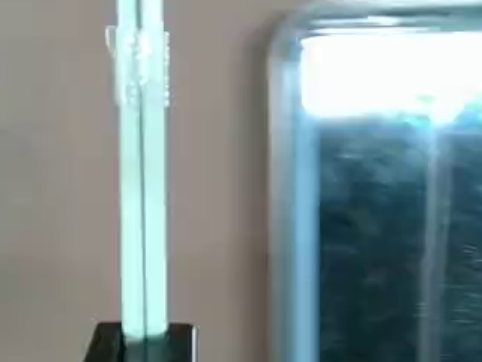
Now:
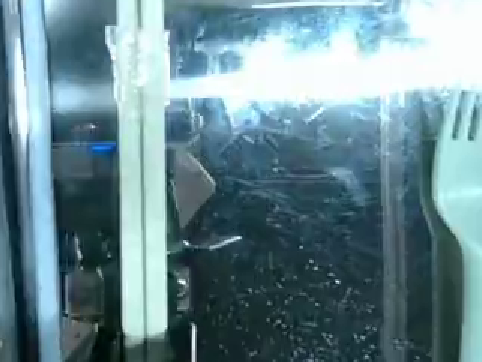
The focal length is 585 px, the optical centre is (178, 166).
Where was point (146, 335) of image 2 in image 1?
moved
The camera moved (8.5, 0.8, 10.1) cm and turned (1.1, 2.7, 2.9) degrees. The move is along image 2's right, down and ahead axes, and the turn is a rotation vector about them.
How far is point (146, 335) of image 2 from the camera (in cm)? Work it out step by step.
In image 1: it moved, so can't triangulate
Depth ≈ 15.5 cm
